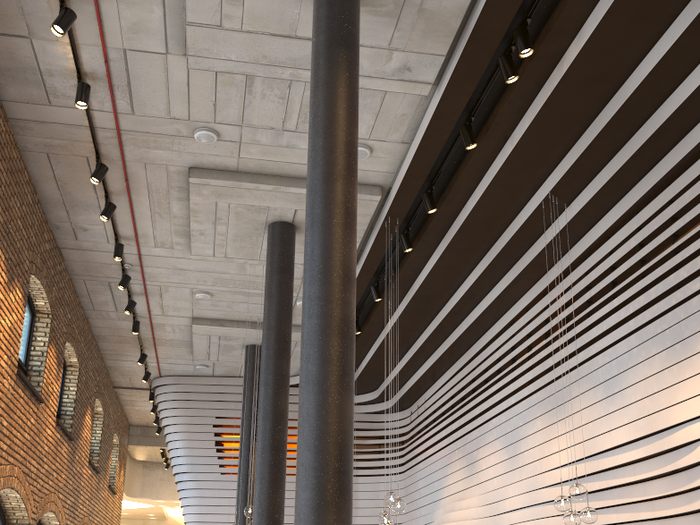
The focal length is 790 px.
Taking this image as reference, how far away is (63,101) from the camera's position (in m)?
8.30

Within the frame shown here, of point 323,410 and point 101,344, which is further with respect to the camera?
point 101,344

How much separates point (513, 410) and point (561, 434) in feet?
5.17

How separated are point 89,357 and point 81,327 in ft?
4.25

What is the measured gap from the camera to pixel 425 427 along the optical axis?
51.6ft

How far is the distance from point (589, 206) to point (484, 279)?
2586mm

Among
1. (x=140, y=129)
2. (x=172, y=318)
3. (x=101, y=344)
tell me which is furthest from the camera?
(x=101, y=344)

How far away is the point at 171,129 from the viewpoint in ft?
28.7

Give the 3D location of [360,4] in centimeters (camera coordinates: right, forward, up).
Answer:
(8, 683, 212)

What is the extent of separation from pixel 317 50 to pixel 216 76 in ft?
6.62

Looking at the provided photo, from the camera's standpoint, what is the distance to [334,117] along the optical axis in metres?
5.91

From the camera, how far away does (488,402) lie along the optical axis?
11874 millimetres

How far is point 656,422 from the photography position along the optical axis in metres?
7.39

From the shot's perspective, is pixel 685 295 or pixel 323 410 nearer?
pixel 323 410

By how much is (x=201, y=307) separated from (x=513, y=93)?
7.66 m

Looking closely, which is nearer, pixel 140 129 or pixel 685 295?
pixel 685 295

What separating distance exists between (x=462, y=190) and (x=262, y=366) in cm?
322

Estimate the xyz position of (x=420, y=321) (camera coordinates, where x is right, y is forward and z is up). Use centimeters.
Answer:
(118, 1320, -99)

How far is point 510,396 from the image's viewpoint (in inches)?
444

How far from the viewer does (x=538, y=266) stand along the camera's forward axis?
10198mm

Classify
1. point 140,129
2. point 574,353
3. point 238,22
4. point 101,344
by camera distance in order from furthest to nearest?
point 101,344, point 574,353, point 140,129, point 238,22

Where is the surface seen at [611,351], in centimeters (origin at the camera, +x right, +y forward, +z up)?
(276, 838, -94)

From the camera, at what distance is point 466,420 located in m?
12.8
